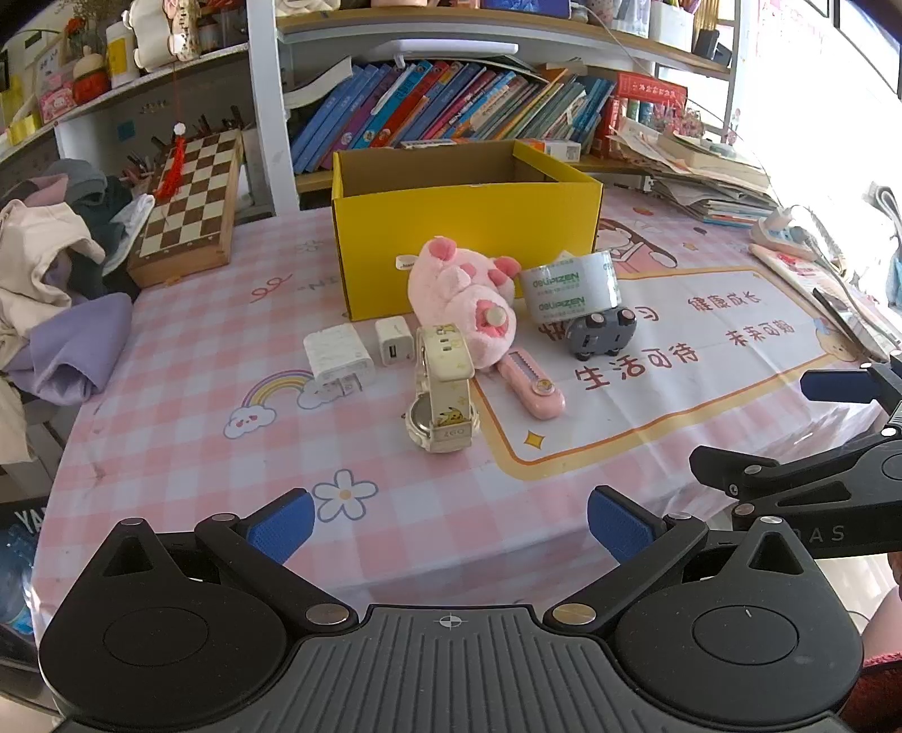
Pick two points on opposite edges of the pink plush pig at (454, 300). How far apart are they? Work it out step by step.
Actual span: about 8.9 cm
Endpoints: (407, 285), (516, 320)
Span in the image = sqrt((516 - 407)^2 + (320 - 285)^2) = 114 px
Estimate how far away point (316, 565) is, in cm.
21.2
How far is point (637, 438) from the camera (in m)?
0.277
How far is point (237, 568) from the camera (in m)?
0.069
